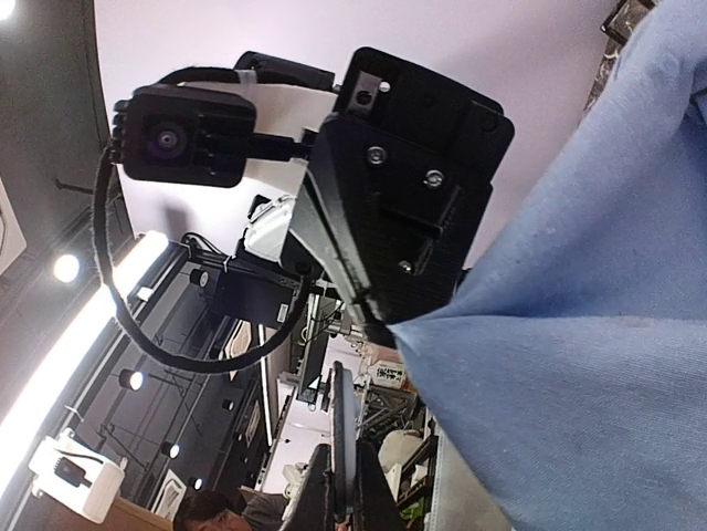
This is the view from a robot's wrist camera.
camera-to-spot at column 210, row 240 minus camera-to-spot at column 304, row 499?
83.6 cm
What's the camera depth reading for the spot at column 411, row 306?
8.7 cm
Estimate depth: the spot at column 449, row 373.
6.8 cm
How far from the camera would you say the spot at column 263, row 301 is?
102.7 cm
